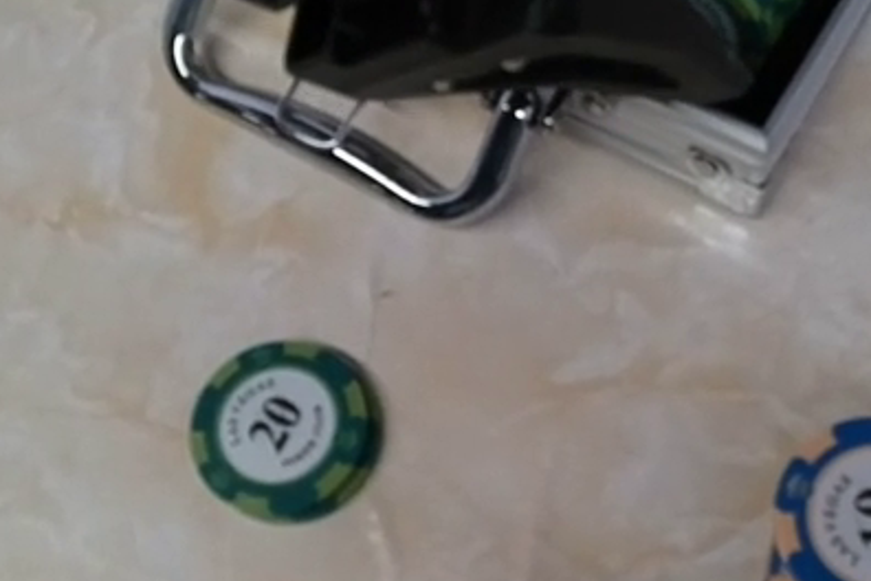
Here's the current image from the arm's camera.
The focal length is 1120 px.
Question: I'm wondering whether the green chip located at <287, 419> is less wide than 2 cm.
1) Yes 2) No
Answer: 2

